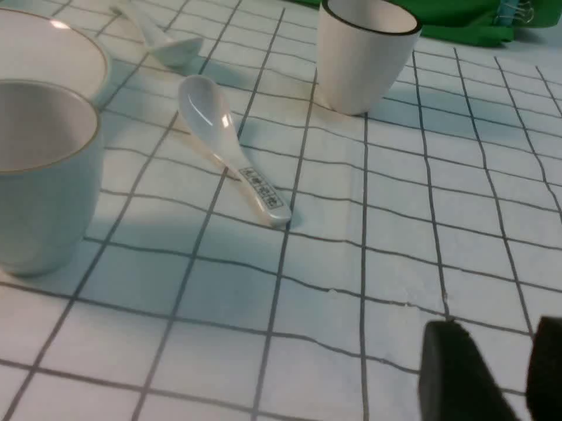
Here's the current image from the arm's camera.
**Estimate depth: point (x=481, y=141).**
43.3 cm

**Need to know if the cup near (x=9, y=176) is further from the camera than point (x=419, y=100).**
nope

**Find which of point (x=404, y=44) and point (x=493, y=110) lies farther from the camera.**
point (x=493, y=110)

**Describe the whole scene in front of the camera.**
A white cloth with a dark grid pattern covers a surface, with white cups and two small white spoons resting on it. Something green sits at the top edge, beyond the cloth. Dark, blurry gripper fingers show in the lower right corner.

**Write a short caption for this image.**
White cups and spoons sit on a grid-patterned cloth.

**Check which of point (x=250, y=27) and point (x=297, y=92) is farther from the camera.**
point (x=250, y=27)

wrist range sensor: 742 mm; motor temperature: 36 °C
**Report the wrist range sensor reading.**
The wrist range sensor reads 742 mm.

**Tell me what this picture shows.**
It shows white cups and short white spoons on a white cloth with dark grid lines, with part of a dark gripper in the corner.

